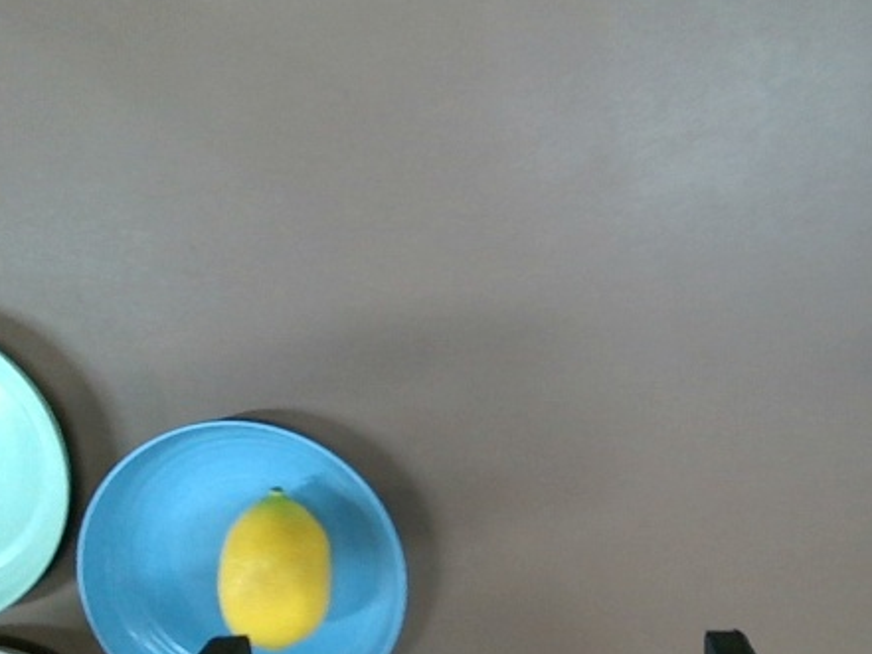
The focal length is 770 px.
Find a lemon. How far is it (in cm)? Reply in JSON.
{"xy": [275, 554], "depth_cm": 41.5}
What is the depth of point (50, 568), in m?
0.47
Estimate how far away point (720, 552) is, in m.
0.47
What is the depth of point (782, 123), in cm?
43.1
